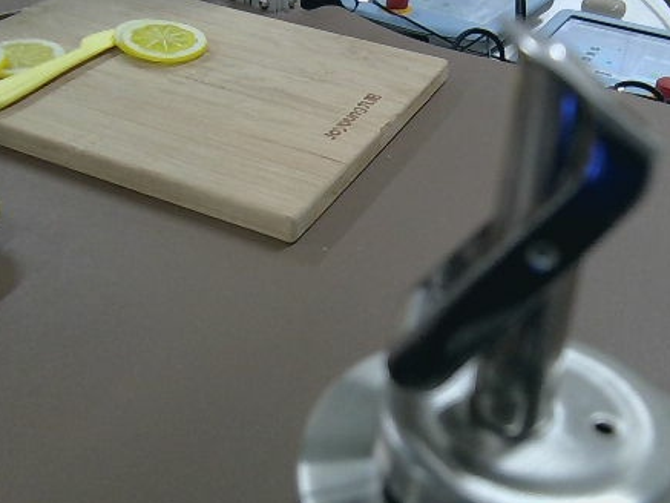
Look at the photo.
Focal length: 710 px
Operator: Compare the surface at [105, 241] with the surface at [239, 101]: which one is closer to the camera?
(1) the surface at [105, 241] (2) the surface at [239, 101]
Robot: (1)
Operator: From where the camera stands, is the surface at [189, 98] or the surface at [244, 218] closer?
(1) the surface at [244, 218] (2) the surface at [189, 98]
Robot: (1)
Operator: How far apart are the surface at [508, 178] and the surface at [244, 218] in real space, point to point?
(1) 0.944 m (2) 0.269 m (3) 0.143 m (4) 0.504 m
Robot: (2)
